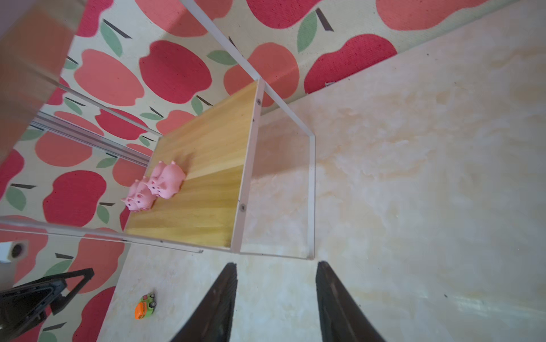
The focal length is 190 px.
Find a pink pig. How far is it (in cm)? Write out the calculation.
Location: (167, 183)
Edge pixels: (161, 173), (176, 192)
Apparent size = √((176 - 161)² + (192 - 173)²) = 24 px
Real size ≈ 3.2 cm
Depth = focal length · real size / apparent size = 190 · 3.2 / 24 = 25.3 cm
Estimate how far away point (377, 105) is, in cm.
31.6
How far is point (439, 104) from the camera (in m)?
0.263
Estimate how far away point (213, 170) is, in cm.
23.8
